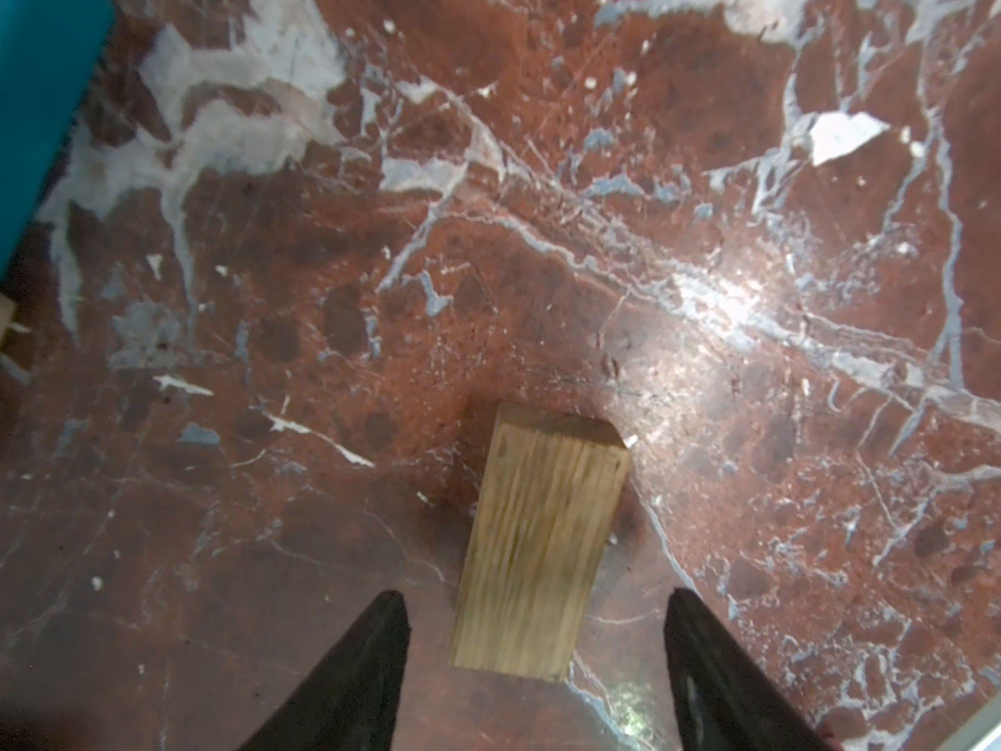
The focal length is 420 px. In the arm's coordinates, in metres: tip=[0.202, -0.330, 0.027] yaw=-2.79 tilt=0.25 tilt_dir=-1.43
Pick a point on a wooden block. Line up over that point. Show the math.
Wooden block: at (539, 546)
Going straight down, the gripper lands at: (535, 602)
Gap right in the picture ≈ 0.002 m
Gap up in the picture ≈ 0.013 m
Picture right, in the arm's axes = (cos(yaw), sin(yaw)) = (cos(-2.79), sin(-2.79)) = (-0.939, -0.344)
Picture up, in the arm's axes = (-sin(yaw), cos(yaw)) = (0.344, -0.939)
Move = gap right × picture right + gap up × picture up = 0.002 × (-0.939, -0.344) + 0.013 × (0.344, -0.939) = (0.003, -0.013) m
Goal = tip + move = (0.202, -0.330) + (0.003, -0.013) = (0.205, -0.343) m
Length of the move = √(0.003² + (-0.013)²) = 0.013 m
Lined up already (within 0.02 m)? 0.013 < 0.02, so yes
